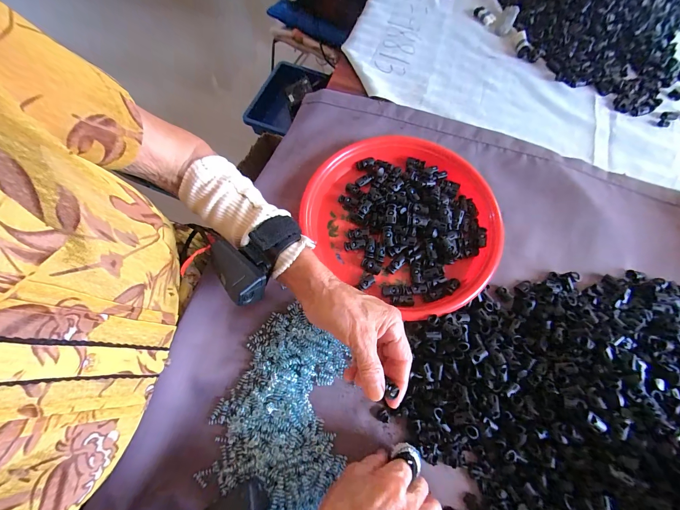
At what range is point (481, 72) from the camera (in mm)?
506

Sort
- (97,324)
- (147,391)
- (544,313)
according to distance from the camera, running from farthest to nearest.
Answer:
(544,313), (147,391), (97,324)

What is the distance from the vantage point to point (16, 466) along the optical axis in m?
0.178

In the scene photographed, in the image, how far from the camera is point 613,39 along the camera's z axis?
0.501 meters

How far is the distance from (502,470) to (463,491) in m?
0.045

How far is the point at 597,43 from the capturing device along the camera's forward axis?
501mm

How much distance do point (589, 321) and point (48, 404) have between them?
0.487 m

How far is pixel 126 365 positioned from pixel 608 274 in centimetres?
53.8

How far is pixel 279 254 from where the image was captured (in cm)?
27.9

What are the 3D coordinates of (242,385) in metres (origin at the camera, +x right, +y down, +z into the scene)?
(-0.110, 0.147, 0.329)

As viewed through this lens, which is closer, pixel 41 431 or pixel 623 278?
pixel 41 431

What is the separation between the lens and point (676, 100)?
0.483 m

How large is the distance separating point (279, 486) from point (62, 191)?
1.010 ft

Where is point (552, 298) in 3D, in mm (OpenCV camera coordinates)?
(257, 52, 353)

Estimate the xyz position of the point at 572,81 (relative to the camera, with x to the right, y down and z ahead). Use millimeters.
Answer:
(394, -293, 493)

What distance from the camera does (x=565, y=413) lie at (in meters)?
0.284

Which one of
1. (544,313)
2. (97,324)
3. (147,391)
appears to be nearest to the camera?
(97,324)

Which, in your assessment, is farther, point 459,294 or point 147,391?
point 459,294

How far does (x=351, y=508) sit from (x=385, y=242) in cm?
26.9

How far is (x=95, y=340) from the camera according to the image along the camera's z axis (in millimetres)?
213

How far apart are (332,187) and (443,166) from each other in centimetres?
16.3

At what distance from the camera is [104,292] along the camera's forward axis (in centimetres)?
21.6

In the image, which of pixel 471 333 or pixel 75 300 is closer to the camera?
pixel 75 300
